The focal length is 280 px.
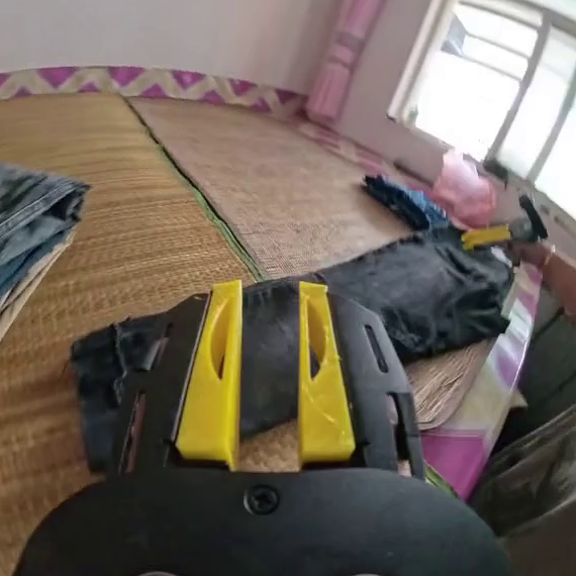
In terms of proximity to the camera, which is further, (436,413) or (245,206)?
(245,206)

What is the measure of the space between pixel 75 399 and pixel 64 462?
7.7 cm

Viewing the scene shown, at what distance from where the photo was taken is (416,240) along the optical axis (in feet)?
2.92

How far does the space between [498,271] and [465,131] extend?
1.61 metres

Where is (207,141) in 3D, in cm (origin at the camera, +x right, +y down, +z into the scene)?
(-34.4, -63.5, 111.4)

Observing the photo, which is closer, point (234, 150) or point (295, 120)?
point (234, 150)

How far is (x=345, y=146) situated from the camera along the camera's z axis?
6.609 ft

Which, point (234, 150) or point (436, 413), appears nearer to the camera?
point (436, 413)

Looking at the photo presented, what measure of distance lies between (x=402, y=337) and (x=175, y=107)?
6.139 feet

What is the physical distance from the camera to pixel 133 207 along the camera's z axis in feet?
1.84

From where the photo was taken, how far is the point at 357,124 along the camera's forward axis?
2.27 meters

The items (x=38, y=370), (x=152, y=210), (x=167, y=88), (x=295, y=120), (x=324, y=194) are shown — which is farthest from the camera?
(x=295, y=120)

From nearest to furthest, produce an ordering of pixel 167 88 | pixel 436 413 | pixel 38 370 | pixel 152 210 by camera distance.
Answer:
pixel 38 370, pixel 436 413, pixel 152 210, pixel 167 88

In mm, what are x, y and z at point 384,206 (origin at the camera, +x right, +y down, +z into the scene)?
(403, -335, 1124)

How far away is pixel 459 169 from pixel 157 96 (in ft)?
7.10

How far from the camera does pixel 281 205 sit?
0.82m

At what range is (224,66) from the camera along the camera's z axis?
186.6cm

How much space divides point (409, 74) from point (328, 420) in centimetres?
271.0

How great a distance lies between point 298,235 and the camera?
71.6 centimetres

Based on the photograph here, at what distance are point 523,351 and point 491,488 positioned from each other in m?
0.52

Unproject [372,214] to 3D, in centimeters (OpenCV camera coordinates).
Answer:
(31.2, -26.7, 100.7)

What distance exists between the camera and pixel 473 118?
1746 millimetres

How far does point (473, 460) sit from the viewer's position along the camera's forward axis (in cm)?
38.7
